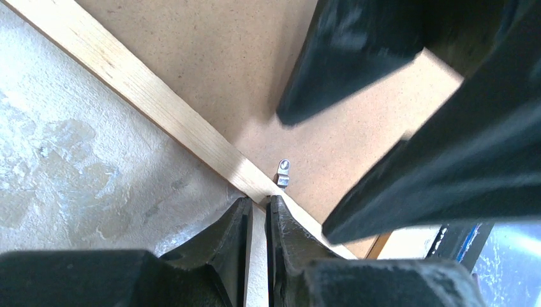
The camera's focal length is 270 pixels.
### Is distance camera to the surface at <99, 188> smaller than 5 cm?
no

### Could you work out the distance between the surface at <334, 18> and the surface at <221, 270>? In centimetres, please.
9.9 cm

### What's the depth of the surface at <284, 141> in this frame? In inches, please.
6.3 in

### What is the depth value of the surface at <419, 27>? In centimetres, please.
12.2 cm

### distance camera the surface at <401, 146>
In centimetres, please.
7.0 cm

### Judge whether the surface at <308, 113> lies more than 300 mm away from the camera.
no

